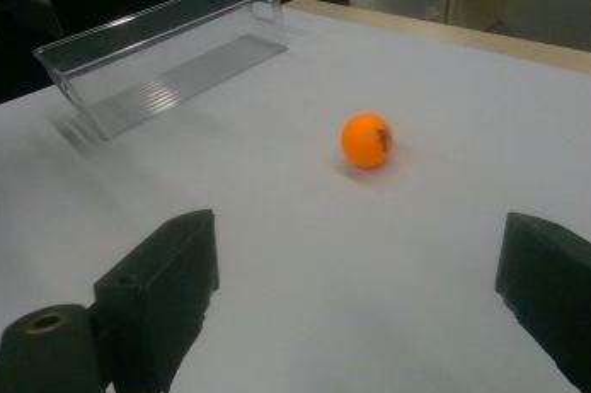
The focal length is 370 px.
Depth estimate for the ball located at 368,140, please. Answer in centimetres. Its depth is about 27.3 centimetres.
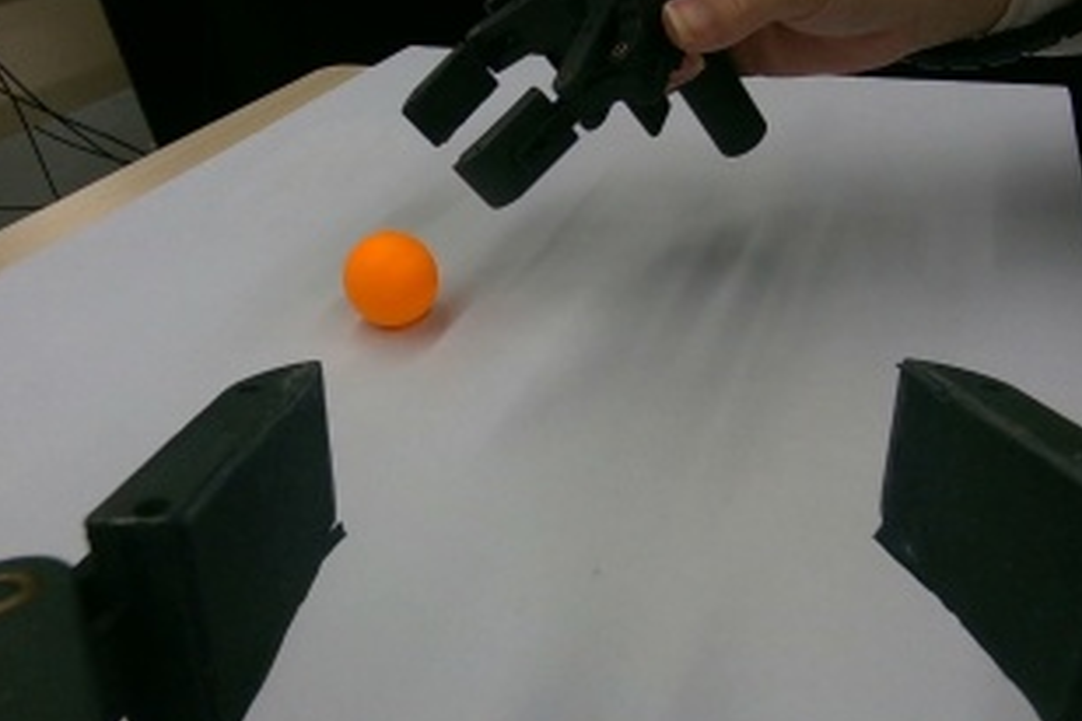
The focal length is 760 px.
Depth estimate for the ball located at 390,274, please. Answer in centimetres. Its depth is about 31.3 centimetres.
